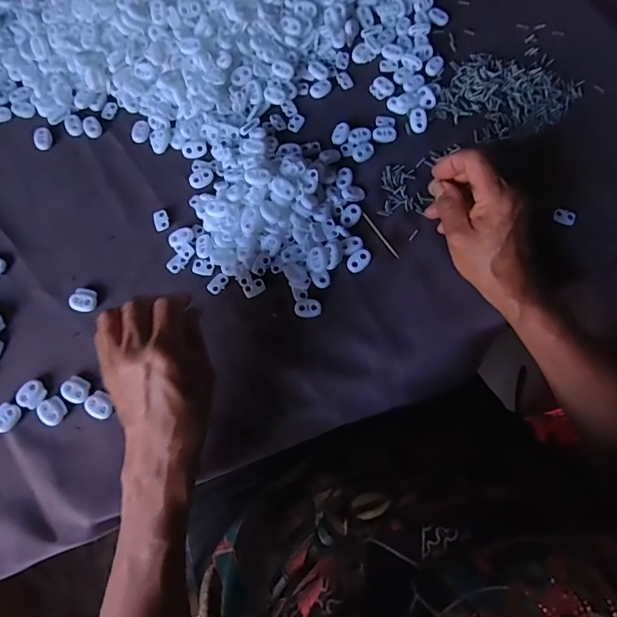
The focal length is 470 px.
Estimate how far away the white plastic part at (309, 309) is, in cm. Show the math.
Opposite edges: (294, 308), (321, 308)
True size ≈ 2.3 cm
Apparent size = 321 − 294 = 27 px
Distance = focal length × true size / apparent size = 470 × 2.3 / 27 = 40.0 cm
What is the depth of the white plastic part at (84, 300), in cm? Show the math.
Opposite edges: (68, 300), (97, 300)
True size ≈ 2.5 cm
Apparent size = 97 − 68 = 29 px
Distance = focal length × true size / apparent size = 470 × 2.5 / 29 = 40.5 cm
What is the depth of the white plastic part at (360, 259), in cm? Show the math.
Opposite edges: (348, 269), (369, 252)
True size ≈ 2.4 cm
Apparent size = √((369 − 348)² + (269 − 252)²) = 27 px
Distance = focal length × true size / apparent size = 470 × 2.4 / 27 = 41.8 cm
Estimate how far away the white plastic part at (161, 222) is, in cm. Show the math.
Opposite edges: (161, 209), (161, 232)
True size ≈ 2.0 cm
Apparent size = 232 − 209 = 23 px
Distance = focal length × true size / apparent size = 470 × 2.0 / 23 = 40.9 cm
